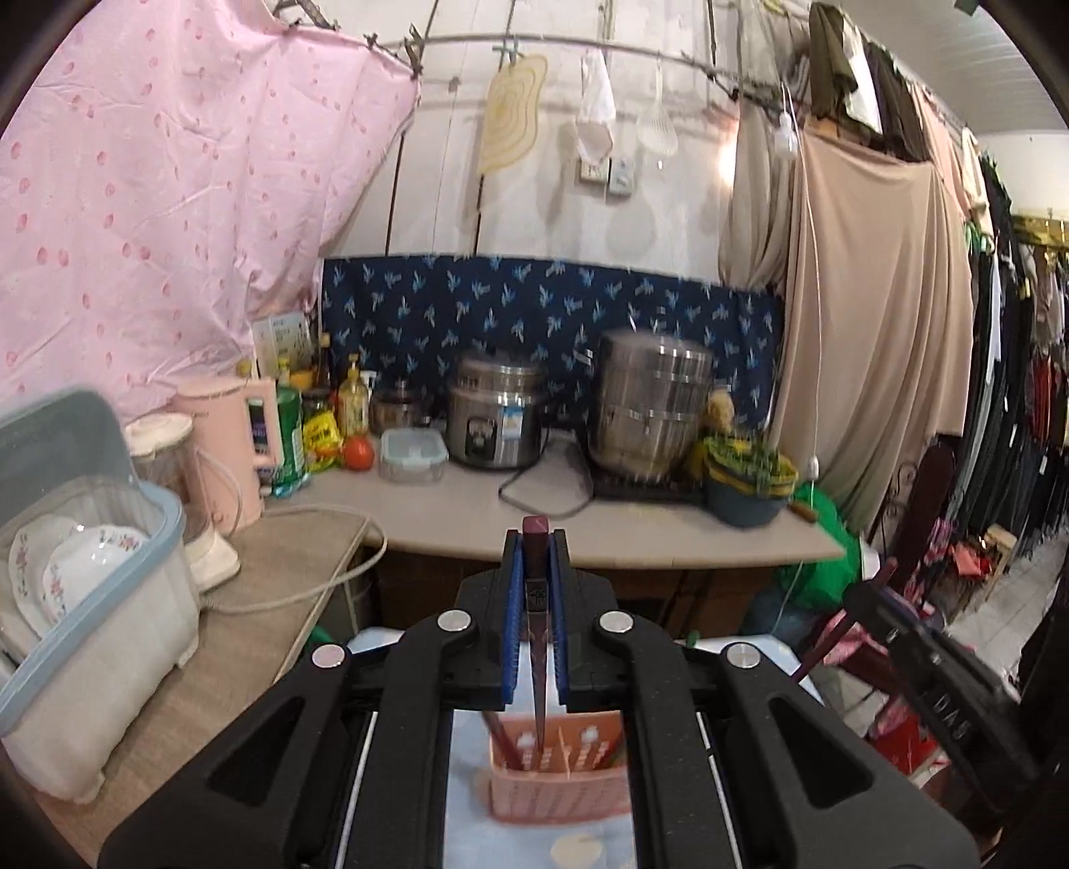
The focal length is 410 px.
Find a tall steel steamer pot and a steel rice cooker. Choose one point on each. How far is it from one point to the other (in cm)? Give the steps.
Tall steel steamer pot: at (651, 408), depth ≈ 85.6 cm
Steel rice cooker: at (498, 417), depth ≈ 93.4 cm
Gap in the image plane ≈ 33.4 cm
Depth gap = 93.4 - 85.6 = 7.8 cm
Straight-line distance = √(gap in the image plane² + depth gap²) = √(33.4² + 7.8²) = 34.3 cm
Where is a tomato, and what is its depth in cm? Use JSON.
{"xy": [359, 453], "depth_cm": 89.2}
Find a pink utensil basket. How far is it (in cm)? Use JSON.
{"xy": [561, 783], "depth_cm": 23.3}
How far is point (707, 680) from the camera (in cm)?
6.3
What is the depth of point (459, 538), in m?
0.717
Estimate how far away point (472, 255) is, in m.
1.080
